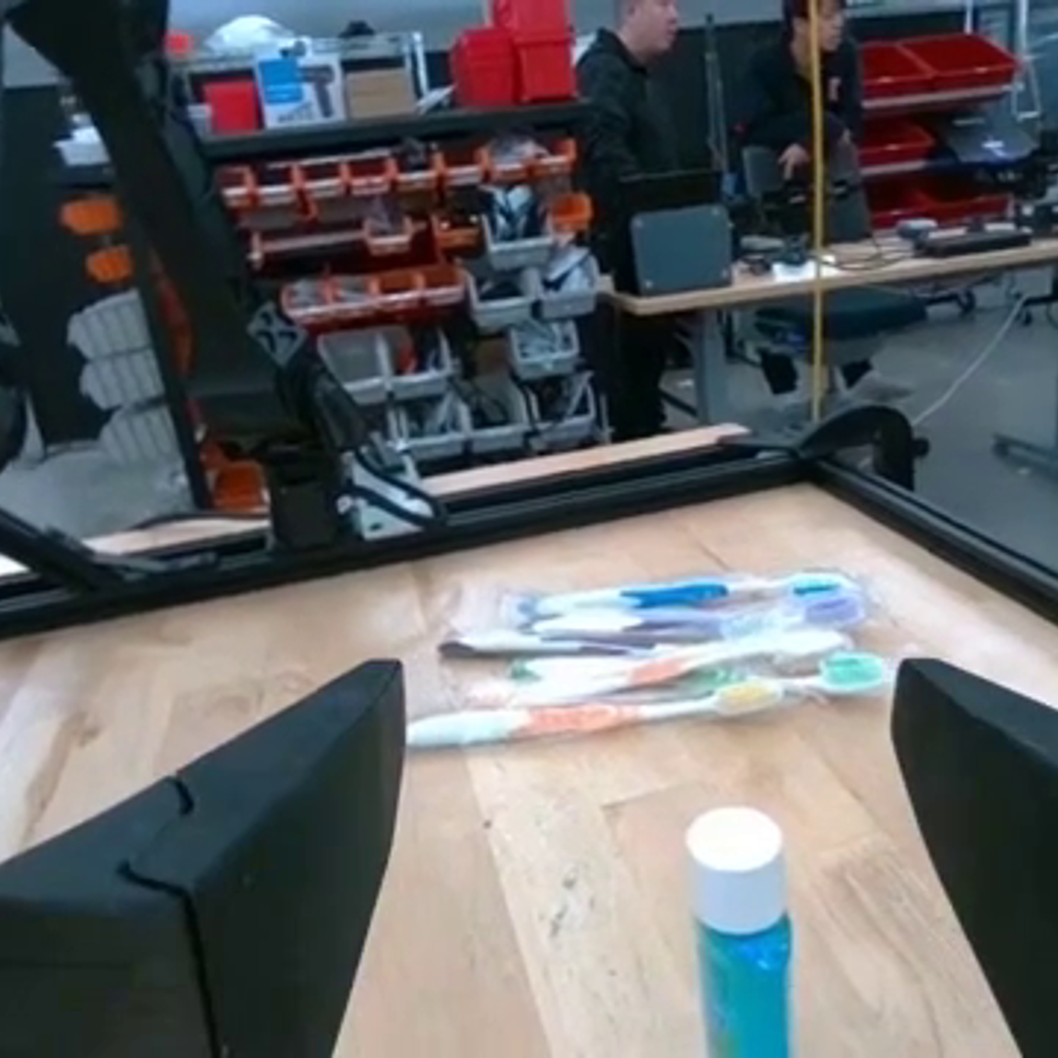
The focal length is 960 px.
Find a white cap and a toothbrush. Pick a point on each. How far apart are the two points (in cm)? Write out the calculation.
White cap: pixel (733, 839), depth ≈ 22.7 cm
Toothbrush: pixel (856, 674), depth ≈ 43.6 cm
Offset in the image plane ≈ 9.7 cm
Depth offset = 43.6 − 22.7 = 20.9 cm
Total distance = √(offset in the image plane² + depth offset²) = √(9.7² + 20.9²) = 23.0 cm
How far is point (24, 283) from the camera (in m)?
3.385
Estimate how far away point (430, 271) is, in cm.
223.3
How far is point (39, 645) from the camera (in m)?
0.597
